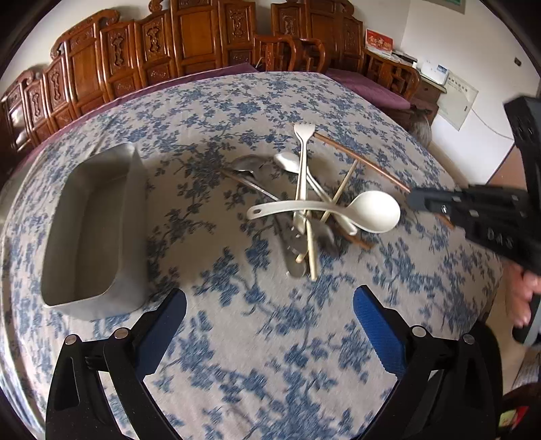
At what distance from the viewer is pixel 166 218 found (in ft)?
0.705

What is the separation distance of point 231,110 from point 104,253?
0.337 meters

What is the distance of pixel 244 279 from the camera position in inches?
7.26

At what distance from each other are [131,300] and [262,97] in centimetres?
45.4

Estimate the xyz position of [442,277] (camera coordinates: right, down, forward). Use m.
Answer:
(0.217, 0.059, 0.191)

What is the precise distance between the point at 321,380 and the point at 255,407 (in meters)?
0.059

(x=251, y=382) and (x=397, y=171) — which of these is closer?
(x=251, y=382)

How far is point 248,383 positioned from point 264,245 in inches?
5.09

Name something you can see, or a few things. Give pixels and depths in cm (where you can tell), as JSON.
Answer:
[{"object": "blue floral cloth", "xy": [271, 355], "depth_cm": 14.9}, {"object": "empty metal tray", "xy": [134, 264], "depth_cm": 15.0}, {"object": "white ladle", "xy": [372, 212], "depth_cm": 21.7}, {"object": "white fork", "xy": [303, 159]}]

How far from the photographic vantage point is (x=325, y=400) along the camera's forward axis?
0.127 m

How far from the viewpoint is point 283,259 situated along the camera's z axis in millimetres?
197

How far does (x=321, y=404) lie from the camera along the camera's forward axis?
0.124 m

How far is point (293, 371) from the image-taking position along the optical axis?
0.142m

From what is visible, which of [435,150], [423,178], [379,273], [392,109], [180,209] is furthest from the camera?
[435,150]

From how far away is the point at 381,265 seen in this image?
0.649ft

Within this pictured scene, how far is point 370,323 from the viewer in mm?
88

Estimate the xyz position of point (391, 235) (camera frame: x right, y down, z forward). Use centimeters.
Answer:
(14.5, 0.6, 22.0)
